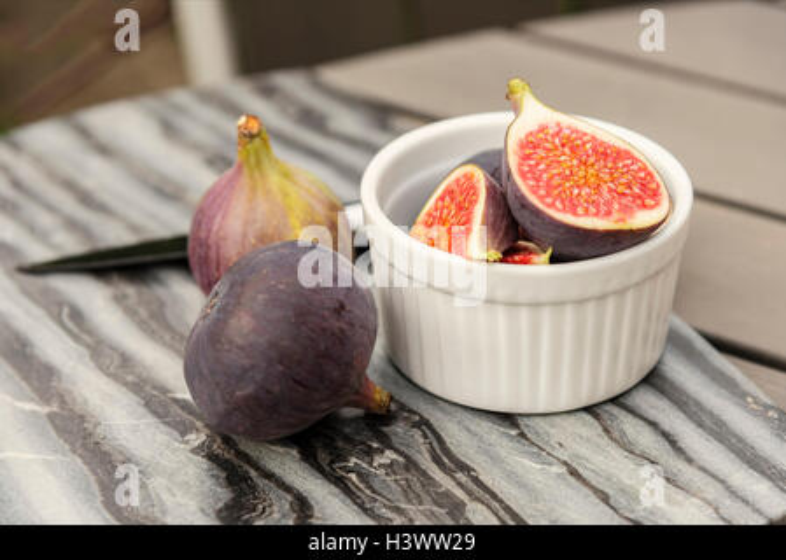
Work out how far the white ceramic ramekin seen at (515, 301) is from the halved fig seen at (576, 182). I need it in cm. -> 3.9 cm.
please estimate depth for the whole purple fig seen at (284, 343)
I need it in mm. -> 396 mm.
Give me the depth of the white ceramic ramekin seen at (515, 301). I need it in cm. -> 41.0 cm.
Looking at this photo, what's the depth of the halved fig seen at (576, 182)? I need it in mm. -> 423 mm.
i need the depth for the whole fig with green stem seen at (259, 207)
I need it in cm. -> 44.8 cm.
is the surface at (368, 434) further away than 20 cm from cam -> Yep.
